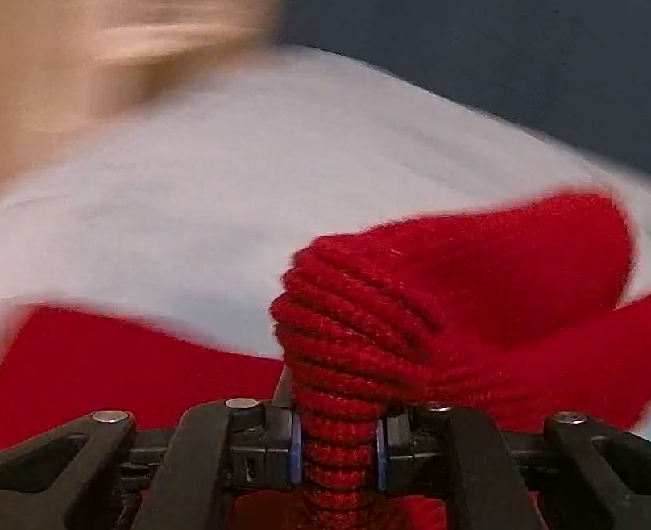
**Question:** As seen in the photo, which lies farther from the camera: the cover at (201, 194) or the red garment at (346, 339)?
**Answer:** Looking at the cover at (201, 194) and the red garment at (346, 339), the one further back is the cover.

**Question:** From this vantage point, how far off is point (575, 84)? Report lengths in centimetres.
**Answer:** In this image, the depth of point (575, 84) is roughly 121.6 centimetres.

**Question:** I want the one farther from the camera, point (292, 181) or point (258, 260).
**Answer:** Ranking point (292, 181) and point (258, 260) by depth, the farther comes out as point (292, 181).

**Question:** what is distance of point (425, 200) to the camera
Report lengths in centimetres.
**Answer:** Looking through the camera, point (425, 200) is about 78.6 centimetres away.

**Question:** What distance separates point (516, 31) from the camera? Report lengths in centimetres.
**Answer:** The depth of point (516, 31) is 120.1 centimetres.

**Question:** Need the closer of point (81, 246) and point (524, 1) to the camera.
**Answer:** Checking point (81, 246) against point (524, 1), the one with less depth is point (81, 246).

**Question:** So how far is the red garment at (346, 339) from the cover at (201, 194)? Report lengths in centimetres.
**Answer:** The real-world distance between the red garment at (346, 339) and the cover at (201, 194) is approximately 55.6 centimetres.

